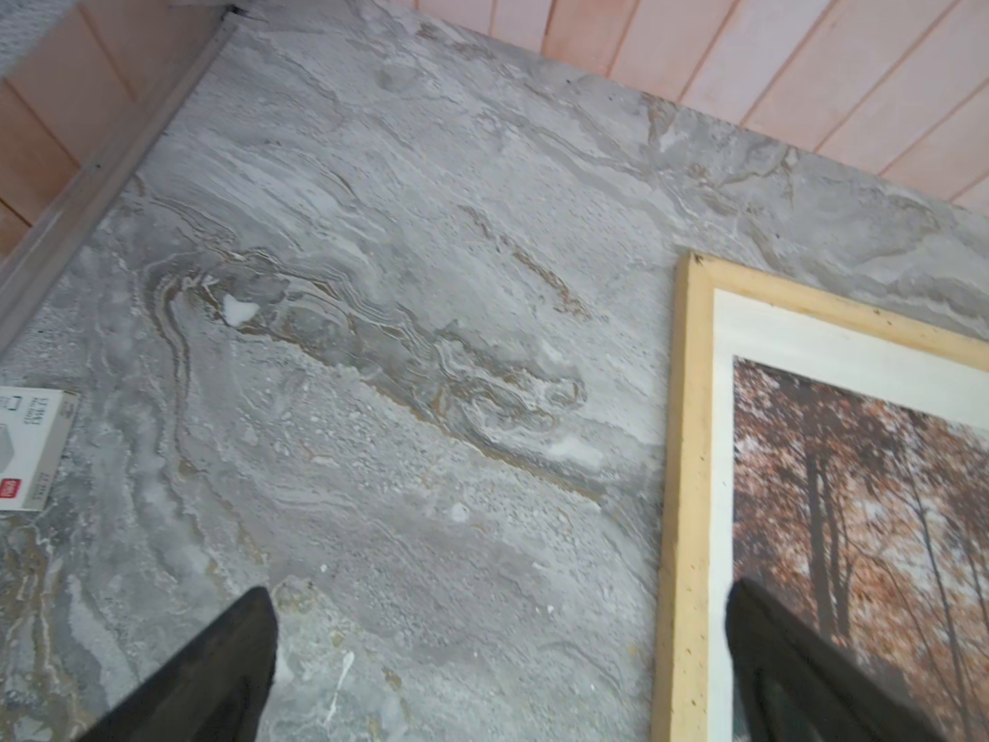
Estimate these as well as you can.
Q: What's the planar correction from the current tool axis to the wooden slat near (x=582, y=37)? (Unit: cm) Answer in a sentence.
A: Aligning the claw with the wooden slat near (x=582, y=37) in the gripper's own frame takes 8.0 cm to the right and 13.7 cm up.
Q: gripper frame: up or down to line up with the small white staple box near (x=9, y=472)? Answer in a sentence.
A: To aim directly at the small white staple box near (x=9, y=472), the end effector must shift, in its own frame, down.
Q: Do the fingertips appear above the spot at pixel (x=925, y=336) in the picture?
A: No.
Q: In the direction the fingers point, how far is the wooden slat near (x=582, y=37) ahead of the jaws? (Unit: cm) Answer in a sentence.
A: In the pointing direction, the distance still to close between the jaws and the wooden slat near (x=582, y=37) is 41.6 cm.
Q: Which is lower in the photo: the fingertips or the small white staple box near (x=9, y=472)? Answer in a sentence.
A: The fingertips are lower in the photo.
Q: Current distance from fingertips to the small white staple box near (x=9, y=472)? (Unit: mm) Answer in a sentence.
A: The distance separating the small white staple box near (x=9, y=472) from the fingertips is 271 mm.
